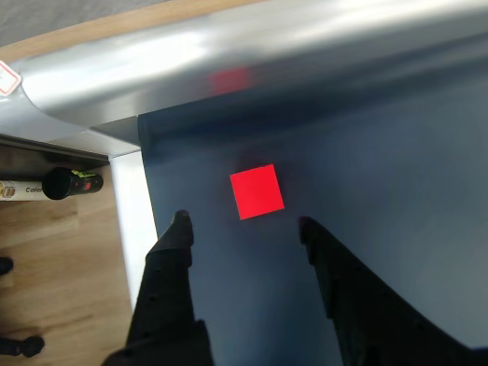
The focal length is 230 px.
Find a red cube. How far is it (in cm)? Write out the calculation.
Pixel: (256, 191)
Edges: (251, 168), (263, 214)
Apparent size = sqrt((263 - 251)**2 + (214 - 168)**2) = 48 px
Actual size ~ 3.1 cm
Depth = focal length * actual size / apparent size = 230 * 3.1 / 48 = 14.9 cm
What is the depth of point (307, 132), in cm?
18.7
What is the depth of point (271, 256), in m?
0.174
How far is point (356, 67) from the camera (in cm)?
19.6
